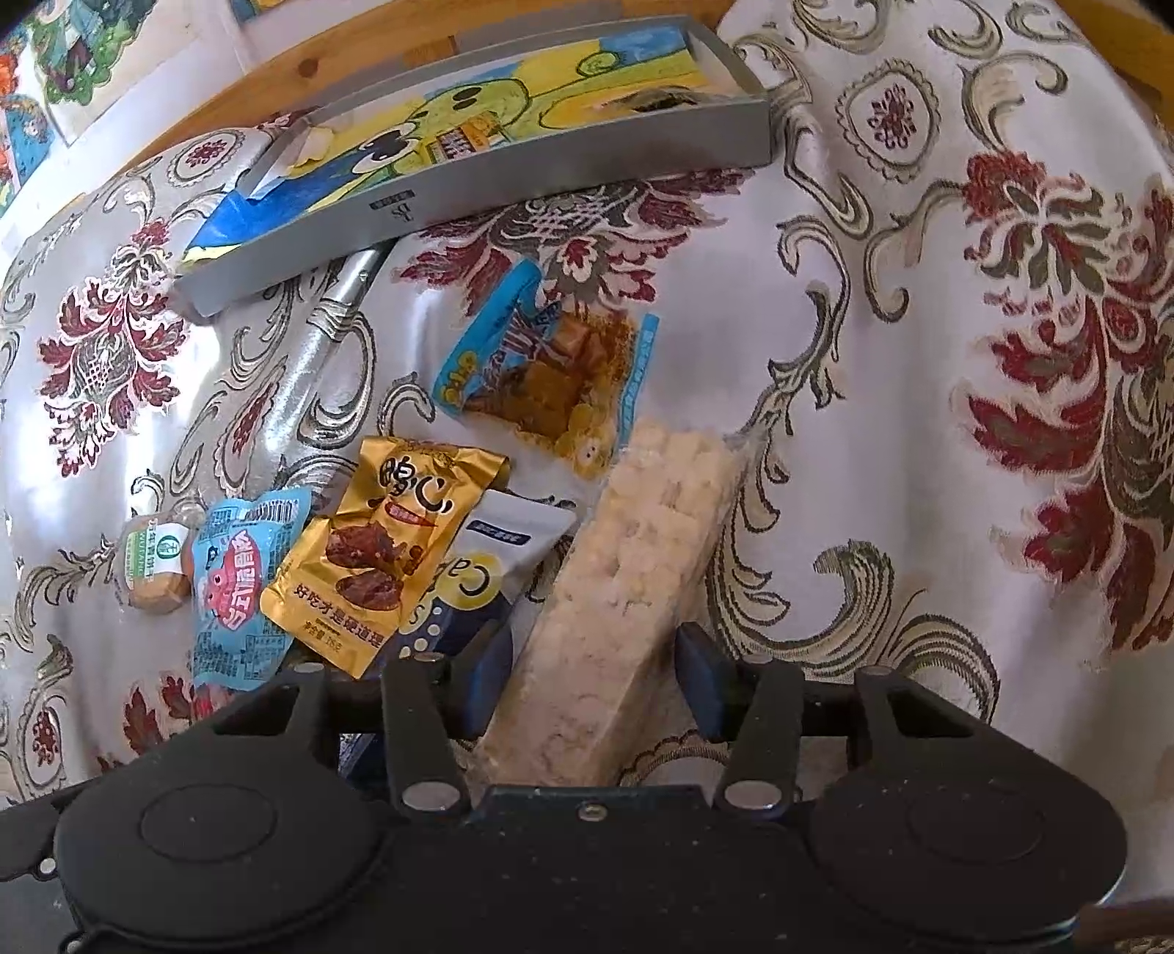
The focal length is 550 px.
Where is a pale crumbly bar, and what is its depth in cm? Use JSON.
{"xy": [572, 707], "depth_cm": 12.3}
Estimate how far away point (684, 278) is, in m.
0.197
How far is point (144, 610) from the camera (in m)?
0.214
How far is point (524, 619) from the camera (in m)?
0.177
